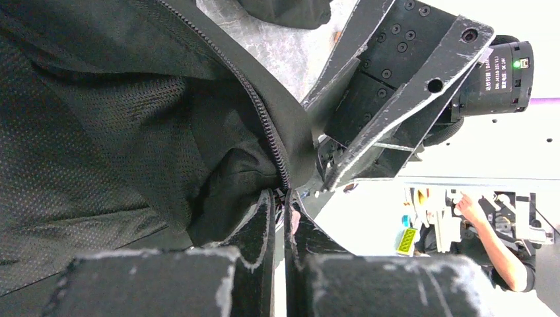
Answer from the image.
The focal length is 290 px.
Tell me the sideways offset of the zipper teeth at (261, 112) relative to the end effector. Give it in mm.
Maybe 9 millimetres left.
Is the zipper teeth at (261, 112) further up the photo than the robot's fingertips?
Yes.
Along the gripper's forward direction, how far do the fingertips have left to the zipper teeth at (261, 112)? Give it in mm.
Around 19 millimetres to go.
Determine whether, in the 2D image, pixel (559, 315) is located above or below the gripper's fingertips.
In the 2D image, pixel (559, 315) is below the gripper's fingertips.
